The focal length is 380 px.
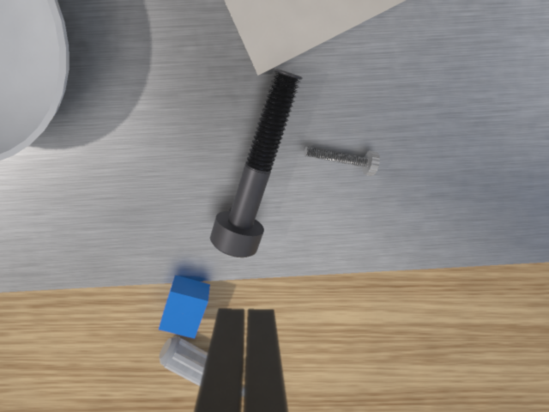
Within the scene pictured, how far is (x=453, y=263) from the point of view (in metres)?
0.274

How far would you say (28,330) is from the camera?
26.8 centimetres

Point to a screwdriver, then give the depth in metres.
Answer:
(184,359), 0.264 metres

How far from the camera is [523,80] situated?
22.8 cm

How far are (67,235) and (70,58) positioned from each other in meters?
0.109

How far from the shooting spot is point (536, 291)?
29.2 centimetres

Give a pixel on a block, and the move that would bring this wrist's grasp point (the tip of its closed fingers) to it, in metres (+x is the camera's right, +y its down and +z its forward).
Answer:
(184, 306), offset (-0.050, 0.028, 0.131)

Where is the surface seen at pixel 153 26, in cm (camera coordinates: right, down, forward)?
(-6.4, -9.4, 19.8)

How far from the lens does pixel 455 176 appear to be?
0.812ft

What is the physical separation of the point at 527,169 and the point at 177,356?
259 mm

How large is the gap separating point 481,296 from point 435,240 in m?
0.065

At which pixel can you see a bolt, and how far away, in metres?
(256, 173), 0.211 metres

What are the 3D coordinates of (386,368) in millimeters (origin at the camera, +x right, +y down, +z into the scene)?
(88, 129, 311)

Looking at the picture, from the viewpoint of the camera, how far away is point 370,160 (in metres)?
0.227

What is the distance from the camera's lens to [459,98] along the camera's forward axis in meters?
0.228

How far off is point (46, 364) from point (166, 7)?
0.266 m

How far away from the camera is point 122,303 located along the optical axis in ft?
0.872
